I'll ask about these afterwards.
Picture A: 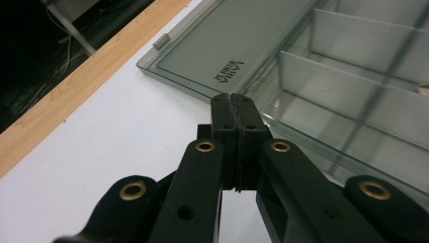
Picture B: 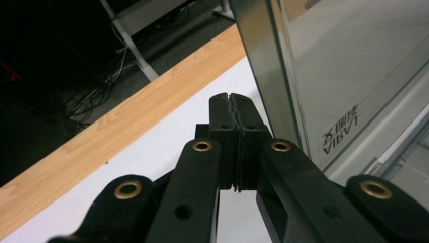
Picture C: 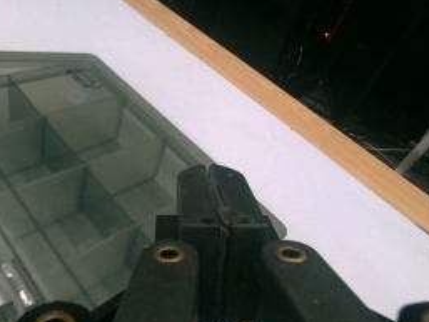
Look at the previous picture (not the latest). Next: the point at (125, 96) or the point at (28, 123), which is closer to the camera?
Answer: the point at (28, 123)
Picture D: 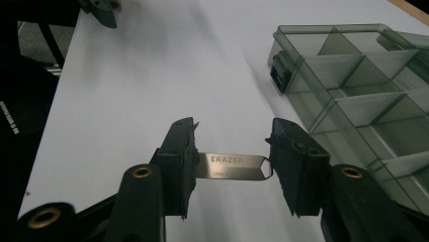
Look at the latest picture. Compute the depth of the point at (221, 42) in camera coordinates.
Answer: about 25.7 centimeters
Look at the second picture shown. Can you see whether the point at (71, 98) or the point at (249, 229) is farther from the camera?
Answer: the point at (71, 98)
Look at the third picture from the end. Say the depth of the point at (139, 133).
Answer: about 25.8 centimeters
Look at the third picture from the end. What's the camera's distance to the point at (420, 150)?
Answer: about 14.4 centimeters
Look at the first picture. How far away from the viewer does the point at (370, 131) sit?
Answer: about 14.7 centimeters
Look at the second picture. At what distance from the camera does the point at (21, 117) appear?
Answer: about 101.5 centimeters
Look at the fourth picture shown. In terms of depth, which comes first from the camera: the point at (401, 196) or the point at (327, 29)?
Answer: the point at (401, 196)
